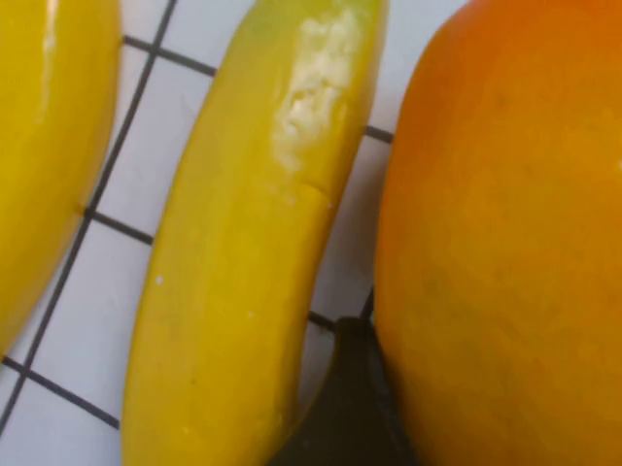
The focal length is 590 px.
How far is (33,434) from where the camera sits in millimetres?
169

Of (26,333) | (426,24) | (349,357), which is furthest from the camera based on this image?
(26,333)

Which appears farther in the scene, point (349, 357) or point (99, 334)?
point (99, 334)

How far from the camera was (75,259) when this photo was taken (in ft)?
0.549

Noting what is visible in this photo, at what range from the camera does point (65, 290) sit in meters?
0.167

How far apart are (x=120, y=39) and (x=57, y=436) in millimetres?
113

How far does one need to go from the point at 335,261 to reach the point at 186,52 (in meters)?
0.071

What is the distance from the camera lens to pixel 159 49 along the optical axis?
163mm

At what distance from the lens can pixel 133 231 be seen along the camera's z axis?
0.534 feet

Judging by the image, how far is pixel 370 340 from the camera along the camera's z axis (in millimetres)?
99

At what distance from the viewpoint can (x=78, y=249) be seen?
6.57 inches

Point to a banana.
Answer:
[244, 263]

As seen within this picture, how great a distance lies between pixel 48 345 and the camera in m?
0.168

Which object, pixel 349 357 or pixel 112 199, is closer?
pixel 349 357

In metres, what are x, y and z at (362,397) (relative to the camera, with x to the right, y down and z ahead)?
(0.008, 0.021, 0.080)

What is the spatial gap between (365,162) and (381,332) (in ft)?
0.217

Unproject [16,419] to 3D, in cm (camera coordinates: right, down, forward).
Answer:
(-8.4, 5.2, 17.1)
